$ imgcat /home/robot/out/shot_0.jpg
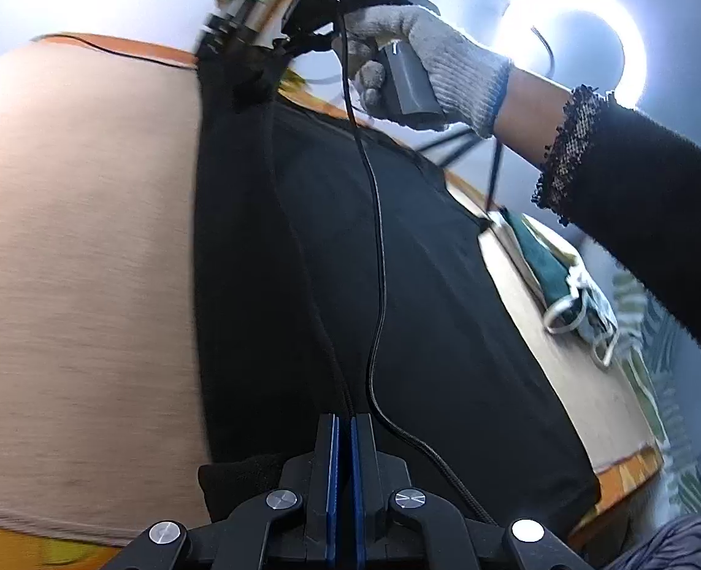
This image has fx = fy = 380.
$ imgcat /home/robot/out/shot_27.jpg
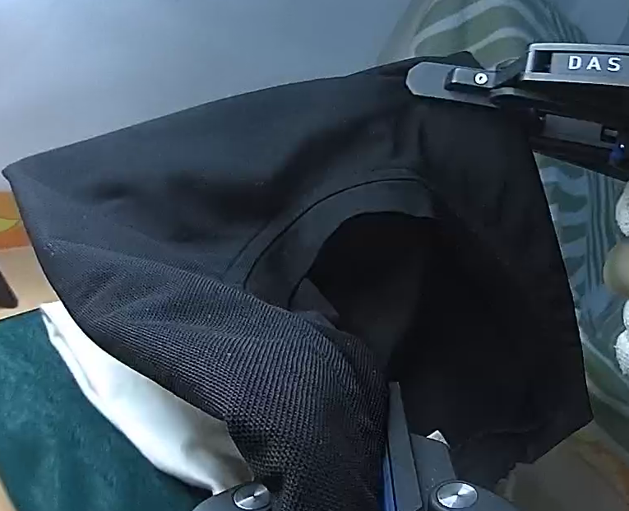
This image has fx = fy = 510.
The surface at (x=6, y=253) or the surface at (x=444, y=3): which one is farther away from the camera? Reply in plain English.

Comparing the surface at (x=6, y=253) with the surface at (x=444, y=3), the object at greater depth is the surface at (x=444, y=3).

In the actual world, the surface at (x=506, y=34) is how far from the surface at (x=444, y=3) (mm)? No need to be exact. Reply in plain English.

A string stretched from the surface at (x=506, y=34) to the surface at (x=444, y=3) would measure 80 mm.

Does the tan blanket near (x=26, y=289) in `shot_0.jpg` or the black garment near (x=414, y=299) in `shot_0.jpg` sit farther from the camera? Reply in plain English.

Ranking the tan blanket near (x=26, y=289) in `shot_0.jpg` and the black garment near (x=414, y=299) in `shot_0.jpg` by depth, the farther comes out as the black garment.

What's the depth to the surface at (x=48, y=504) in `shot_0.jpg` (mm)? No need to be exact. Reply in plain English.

The depth at the surface at (x=48, y=504) in `shot_0.jpg` is 76 mm.

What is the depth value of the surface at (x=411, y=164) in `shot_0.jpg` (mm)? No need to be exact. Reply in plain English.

The distance from the camera to the surface at (x=411, y=164) in `shot_0.jpg` is 498 mm.

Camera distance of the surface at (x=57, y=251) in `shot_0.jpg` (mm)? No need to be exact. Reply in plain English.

Seen from the camera, the surface at (x=57, y=251) in `shot_0.jpg` lies at a depth of 141 mm.

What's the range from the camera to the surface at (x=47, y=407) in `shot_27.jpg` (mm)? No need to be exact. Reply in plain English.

Measured from the camera, the surface at (x=47, y=407) in `shot_27.jpg` is 176 mm away.

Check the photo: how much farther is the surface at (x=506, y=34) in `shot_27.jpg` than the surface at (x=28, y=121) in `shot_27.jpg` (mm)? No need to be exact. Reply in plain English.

Behind the surface at (x=28, y=121) in `shot_27.jpg`, at a greater camera distance, sits the surface at (x=506, y=34) in `shot_27.jpg`, by 157 mm.

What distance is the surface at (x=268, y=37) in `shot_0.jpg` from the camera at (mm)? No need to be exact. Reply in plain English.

Measured from the camera, the surface at (x=268, y=37) in `shot_0.jpg` is 412 mm away.

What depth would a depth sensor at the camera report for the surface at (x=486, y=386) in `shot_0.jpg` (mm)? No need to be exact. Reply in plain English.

The distance from the camera to the surface at (x=486, y=386) in `shot_0.jpg` comes out to 247 mm.

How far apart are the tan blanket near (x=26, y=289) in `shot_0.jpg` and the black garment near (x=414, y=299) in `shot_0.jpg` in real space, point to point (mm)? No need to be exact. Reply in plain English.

The tan blanket near (x=26, y=289) in `shot_0.jpg` and the black garment near (x=414, y=299) in `shot_0.jpg` sit about 240 mm from each other.

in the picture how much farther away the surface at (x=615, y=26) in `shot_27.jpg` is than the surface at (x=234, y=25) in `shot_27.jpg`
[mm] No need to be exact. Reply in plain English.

The range offset of the surface at (x=615, y=26) in `shot_27.jpg` beyond the surface at (x=234, y=25) in `shot_27.jpg` is 454 mm.

